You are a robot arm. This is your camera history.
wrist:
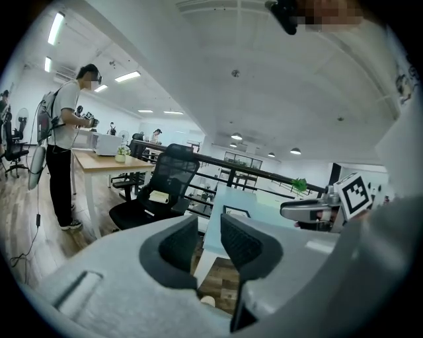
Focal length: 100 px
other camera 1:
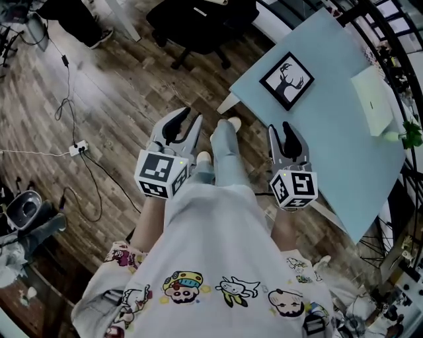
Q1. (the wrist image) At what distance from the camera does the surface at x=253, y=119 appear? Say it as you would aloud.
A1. Four hundred twenty centimetres

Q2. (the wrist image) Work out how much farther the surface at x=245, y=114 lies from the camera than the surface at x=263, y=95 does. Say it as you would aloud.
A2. One hundred thirty-four centimetres

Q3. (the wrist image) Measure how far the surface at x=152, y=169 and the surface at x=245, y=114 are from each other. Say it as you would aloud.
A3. Four hundred thirty-eight centimetres

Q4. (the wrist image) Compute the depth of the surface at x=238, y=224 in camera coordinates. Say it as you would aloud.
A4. Eight centimetres

